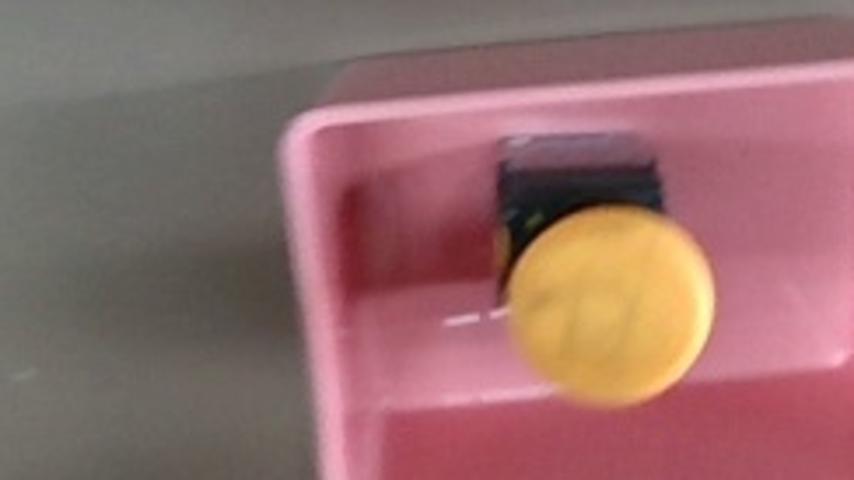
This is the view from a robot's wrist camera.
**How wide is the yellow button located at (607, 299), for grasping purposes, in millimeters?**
Approximately 38 mm.

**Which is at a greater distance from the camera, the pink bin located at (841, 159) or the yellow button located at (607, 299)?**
I'd go with the pink bin.

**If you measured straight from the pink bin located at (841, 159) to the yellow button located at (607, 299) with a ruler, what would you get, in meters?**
I'd say 0.108 m.

